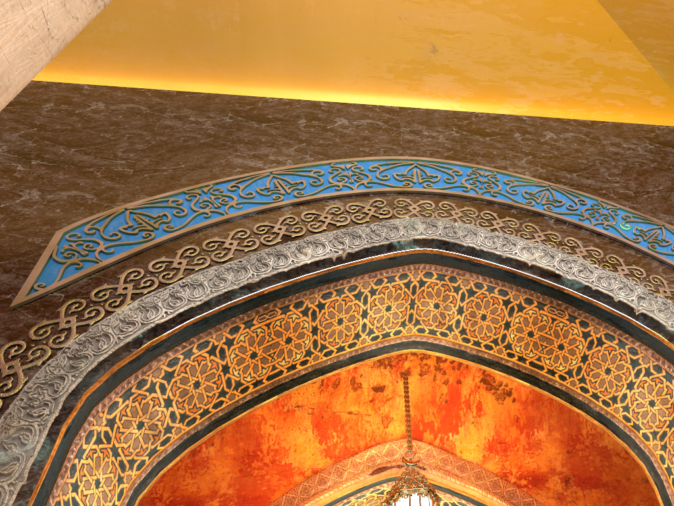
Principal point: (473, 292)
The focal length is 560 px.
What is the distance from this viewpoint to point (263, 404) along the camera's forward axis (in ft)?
13.9

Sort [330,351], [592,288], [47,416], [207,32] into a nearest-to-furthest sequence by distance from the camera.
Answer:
[47,416] < [592,288] < [330,351] < [207,32]

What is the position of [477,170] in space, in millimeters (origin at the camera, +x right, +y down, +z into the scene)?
(28, -1065, 4889)

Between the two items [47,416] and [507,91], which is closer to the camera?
[47,416]

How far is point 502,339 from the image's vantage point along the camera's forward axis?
4.50 metres

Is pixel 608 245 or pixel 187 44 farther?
pixel 187 44

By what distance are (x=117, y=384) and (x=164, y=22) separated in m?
3.68

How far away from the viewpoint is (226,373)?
3.75 m

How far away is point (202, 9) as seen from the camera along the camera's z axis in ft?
16.6

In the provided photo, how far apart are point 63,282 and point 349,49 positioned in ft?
11.0

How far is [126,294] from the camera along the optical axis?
3.33 meters

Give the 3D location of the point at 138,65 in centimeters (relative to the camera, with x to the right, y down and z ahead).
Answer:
(-312, -210, 518)

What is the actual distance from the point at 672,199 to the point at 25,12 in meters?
4.73

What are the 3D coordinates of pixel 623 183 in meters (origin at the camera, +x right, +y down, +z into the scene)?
(1.38, -1.01, 5.16)

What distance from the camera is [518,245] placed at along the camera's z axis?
159 inches

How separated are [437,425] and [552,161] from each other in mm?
3185

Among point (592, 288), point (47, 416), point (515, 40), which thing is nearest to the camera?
point (47, 416)

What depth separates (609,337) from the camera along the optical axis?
158 inches

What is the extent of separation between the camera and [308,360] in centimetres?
423

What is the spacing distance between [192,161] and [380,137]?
1581mm

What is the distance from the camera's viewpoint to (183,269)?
3535 millimetres

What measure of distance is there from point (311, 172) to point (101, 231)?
153cm

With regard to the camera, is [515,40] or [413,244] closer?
[413,244]
